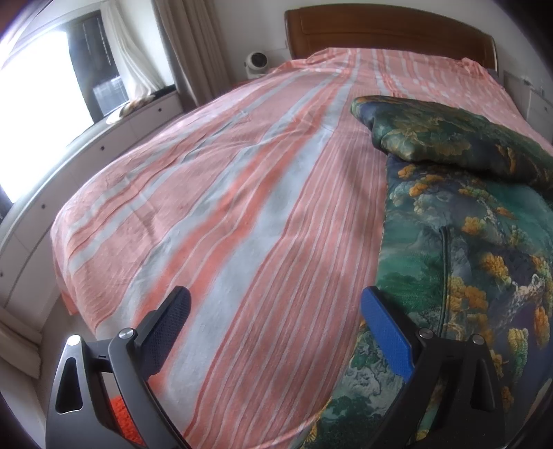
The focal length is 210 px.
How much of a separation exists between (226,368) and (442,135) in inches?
10.02

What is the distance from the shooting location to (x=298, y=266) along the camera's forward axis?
0.142 meters

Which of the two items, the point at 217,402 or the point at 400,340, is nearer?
the point at 400,340

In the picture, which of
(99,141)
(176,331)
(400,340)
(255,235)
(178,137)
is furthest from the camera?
(99,141)

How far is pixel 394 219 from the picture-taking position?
0.128 meters

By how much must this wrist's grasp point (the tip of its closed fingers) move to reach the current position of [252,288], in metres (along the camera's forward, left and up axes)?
(0.006, 0.014, -0.003)

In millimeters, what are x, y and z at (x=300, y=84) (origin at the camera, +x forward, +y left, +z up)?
(547, -81, 443)

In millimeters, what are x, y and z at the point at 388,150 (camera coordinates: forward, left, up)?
(185, -115, 80)

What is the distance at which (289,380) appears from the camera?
9.3 centimetres

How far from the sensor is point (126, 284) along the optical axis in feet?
0.498

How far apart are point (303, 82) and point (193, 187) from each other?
0.586 meters

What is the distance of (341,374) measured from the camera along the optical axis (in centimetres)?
9.1

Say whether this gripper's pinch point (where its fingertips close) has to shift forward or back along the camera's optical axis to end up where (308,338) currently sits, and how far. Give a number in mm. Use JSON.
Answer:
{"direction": "back", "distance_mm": 22}

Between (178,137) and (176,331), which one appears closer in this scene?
(176,331)

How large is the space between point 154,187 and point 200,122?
10.17 inches

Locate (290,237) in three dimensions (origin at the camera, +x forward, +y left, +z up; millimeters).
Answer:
(160, -13, -6)

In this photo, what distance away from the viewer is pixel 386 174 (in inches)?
7.08

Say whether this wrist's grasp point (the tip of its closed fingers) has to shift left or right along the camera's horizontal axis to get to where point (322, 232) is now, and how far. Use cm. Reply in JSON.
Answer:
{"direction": "right", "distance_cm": 3.6}

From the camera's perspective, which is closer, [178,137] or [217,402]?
[217,402]

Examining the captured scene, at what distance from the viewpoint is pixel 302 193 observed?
0.630 feet

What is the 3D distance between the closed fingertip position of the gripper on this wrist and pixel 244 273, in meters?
0.025

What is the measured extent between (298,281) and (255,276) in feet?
0.097

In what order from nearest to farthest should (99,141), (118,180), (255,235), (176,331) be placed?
(176,331) < (255,235) < (118,180) < (99,141)

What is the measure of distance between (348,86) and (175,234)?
2.021 feet

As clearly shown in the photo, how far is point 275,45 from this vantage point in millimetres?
1452

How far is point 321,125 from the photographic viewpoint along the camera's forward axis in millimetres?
298

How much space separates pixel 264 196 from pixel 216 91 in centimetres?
205.3
